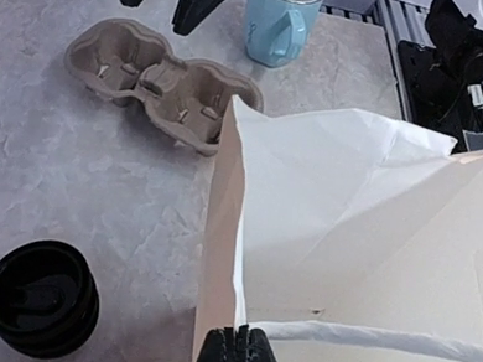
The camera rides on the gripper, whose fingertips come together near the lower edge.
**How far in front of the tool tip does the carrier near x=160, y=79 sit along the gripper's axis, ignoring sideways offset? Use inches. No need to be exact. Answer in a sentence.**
Looking down the gripper's axis, the fingertips are behind the carrier near x=160, y=79 by 14 in.

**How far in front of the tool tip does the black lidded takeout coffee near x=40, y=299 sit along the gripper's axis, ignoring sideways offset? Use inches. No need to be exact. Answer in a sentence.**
Looking down the gripper's axis, the fingertips are behind the black lidded takeout coffee near x=40, y=299 by 6 in.

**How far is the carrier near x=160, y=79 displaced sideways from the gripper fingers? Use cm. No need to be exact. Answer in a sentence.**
In the left-right direction, the carrier near x=160, y=79 is displaced from the claw by 7 cm left.

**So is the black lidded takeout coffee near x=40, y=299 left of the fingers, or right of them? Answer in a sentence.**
To line up with the black lidded takeout coffee near x=40, y=299, the gripper must shift left.

